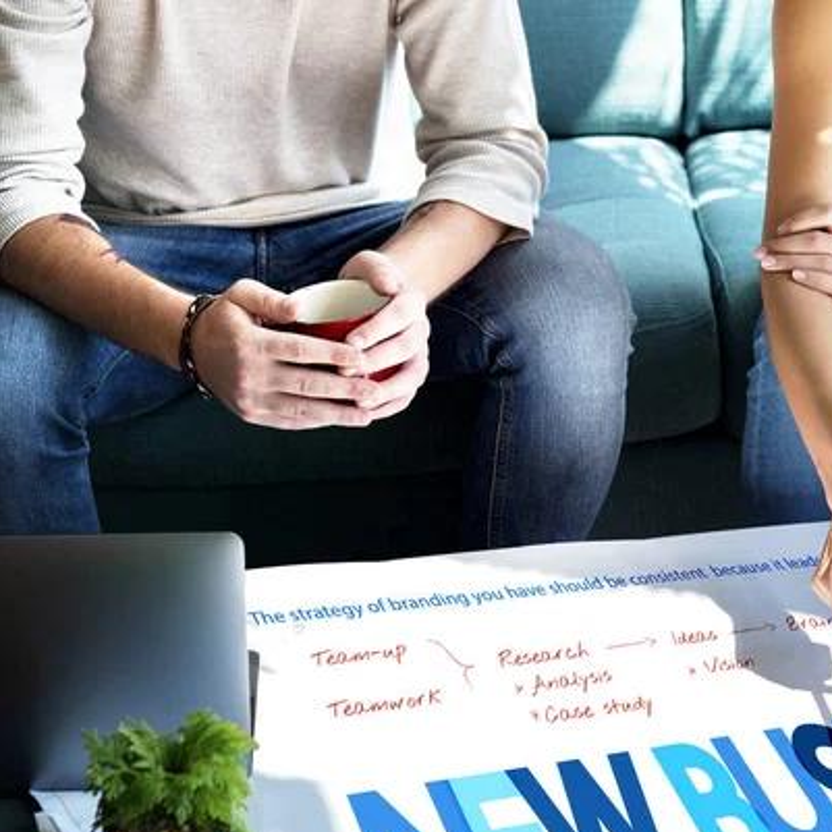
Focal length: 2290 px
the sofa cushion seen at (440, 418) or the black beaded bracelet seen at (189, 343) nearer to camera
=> The black beaded bracelet is nearer the lens.
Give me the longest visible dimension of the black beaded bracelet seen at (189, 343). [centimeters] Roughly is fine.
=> 7 cm, roughly.
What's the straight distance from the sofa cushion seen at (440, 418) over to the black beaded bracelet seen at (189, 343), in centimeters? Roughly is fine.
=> Estimated: 30 cm.
